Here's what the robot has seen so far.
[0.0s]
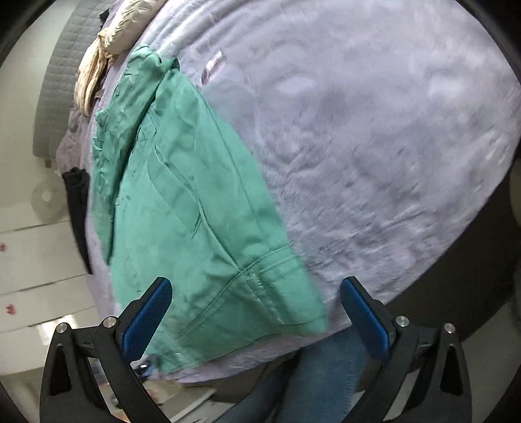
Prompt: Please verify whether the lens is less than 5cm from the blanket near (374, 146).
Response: no

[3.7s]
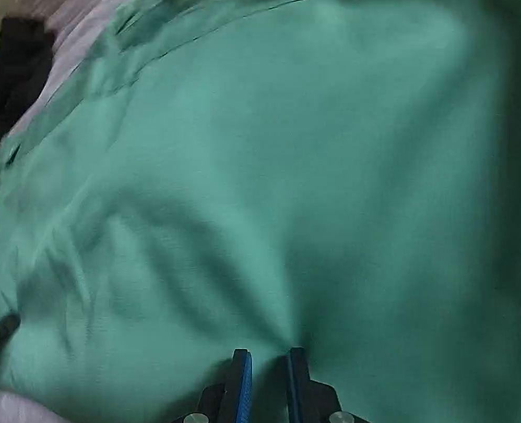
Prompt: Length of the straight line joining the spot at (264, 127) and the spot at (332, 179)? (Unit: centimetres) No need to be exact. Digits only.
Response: 4

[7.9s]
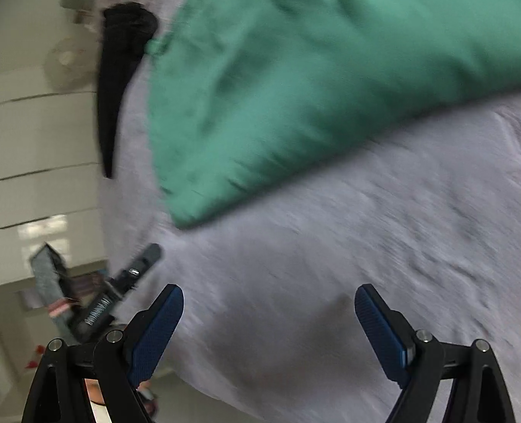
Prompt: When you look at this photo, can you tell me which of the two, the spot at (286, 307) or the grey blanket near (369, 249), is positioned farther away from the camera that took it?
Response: spot at (286, 307)

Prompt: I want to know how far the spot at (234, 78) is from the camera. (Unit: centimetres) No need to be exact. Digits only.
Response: 16

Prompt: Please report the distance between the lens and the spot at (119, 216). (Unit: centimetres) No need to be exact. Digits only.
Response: 48

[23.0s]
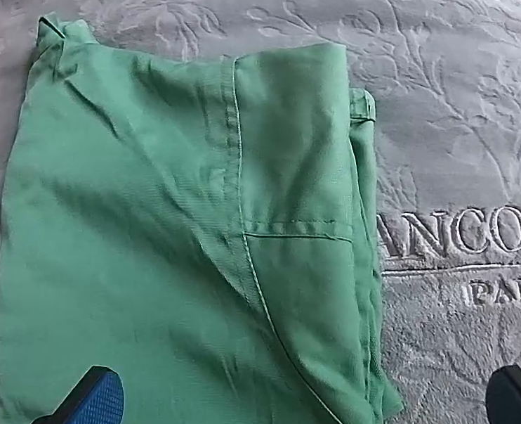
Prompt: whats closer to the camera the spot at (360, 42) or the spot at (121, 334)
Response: spot at (121, 334)

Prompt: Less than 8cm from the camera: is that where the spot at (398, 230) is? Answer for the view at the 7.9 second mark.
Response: no

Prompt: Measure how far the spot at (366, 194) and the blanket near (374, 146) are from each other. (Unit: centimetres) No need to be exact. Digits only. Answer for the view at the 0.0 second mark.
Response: 3

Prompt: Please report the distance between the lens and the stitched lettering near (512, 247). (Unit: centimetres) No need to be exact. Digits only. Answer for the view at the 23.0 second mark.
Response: 23

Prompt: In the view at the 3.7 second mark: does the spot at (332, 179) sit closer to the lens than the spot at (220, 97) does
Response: yes

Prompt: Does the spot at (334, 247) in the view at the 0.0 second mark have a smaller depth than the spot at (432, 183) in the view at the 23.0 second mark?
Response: yes

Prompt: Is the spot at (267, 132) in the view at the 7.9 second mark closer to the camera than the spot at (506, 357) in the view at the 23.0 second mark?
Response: yes

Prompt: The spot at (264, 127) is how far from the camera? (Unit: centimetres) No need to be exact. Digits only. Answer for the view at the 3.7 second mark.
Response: 15

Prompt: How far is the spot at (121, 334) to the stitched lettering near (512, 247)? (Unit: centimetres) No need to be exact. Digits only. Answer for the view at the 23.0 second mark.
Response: 24

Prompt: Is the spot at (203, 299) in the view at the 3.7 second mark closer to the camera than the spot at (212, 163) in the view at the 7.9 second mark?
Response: yes

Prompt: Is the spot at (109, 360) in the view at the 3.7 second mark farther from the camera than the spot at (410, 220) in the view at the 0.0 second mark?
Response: yes

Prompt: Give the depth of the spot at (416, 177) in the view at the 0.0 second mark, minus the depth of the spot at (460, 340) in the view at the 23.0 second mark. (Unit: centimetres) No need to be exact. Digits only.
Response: -13

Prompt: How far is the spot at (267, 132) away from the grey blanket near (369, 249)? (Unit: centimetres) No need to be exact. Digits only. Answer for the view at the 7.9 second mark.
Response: 9

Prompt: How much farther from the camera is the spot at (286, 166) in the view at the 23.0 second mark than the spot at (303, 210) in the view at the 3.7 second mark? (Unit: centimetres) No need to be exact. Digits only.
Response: 11

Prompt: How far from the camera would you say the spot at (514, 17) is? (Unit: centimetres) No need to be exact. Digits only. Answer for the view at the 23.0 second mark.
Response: 26

